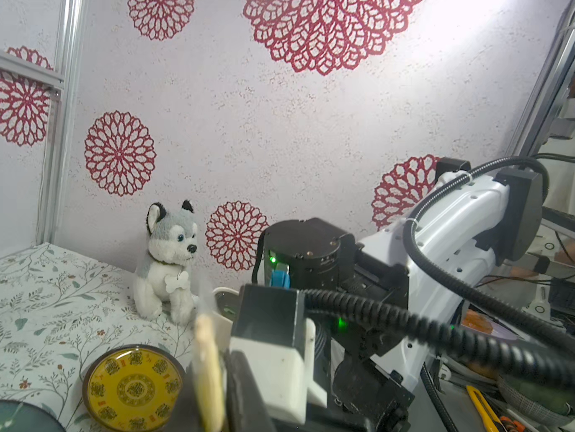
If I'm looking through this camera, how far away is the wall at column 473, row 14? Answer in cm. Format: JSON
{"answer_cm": 63.5}
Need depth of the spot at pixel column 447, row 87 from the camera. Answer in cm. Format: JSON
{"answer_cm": 65.9}
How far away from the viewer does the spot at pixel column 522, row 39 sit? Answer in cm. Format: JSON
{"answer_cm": 64.5}
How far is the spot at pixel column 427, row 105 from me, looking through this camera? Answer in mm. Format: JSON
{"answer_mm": 665}
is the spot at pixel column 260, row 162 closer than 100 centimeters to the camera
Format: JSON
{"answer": true}
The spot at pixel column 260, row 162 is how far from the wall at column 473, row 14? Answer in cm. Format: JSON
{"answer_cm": 49.2}
